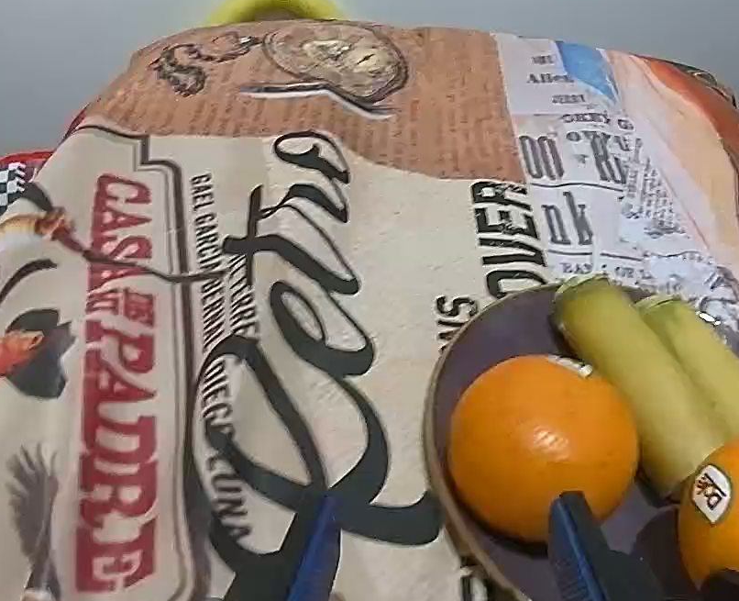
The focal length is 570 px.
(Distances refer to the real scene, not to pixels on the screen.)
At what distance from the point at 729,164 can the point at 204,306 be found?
417 mm

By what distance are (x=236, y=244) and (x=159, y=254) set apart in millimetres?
47

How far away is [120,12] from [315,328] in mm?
1138

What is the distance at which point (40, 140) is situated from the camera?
1.187 m

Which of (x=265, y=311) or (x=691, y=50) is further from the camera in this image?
(x=691, y=50)

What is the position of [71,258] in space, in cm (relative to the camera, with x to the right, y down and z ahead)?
(-16.2, -2.6, 27.6)

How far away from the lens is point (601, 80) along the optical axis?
478mm

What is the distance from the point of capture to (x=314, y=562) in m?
0.094

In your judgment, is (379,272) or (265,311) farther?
(379,272)

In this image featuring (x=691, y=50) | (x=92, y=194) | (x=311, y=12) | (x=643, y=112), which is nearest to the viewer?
(x=92, y=194)

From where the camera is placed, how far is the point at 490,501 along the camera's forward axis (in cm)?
16.7

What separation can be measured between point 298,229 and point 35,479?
0.181 meters

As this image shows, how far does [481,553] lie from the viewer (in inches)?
6.76

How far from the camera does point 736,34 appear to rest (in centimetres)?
120.4

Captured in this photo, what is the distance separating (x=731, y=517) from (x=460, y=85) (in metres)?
0.424

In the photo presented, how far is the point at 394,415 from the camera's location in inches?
9.23

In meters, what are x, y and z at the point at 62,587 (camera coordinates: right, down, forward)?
(-0.113, 0.096, 0.160)

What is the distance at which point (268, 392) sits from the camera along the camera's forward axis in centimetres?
23.3

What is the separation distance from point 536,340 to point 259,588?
0.199 m

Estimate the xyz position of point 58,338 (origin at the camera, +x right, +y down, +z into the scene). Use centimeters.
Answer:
(-14.4, 1.3, 23.1)

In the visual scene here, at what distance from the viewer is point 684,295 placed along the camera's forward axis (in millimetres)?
312

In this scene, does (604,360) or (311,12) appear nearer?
(604,360)

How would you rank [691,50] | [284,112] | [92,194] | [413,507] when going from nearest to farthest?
[413,507], [92,194], [284,112], [691,50]
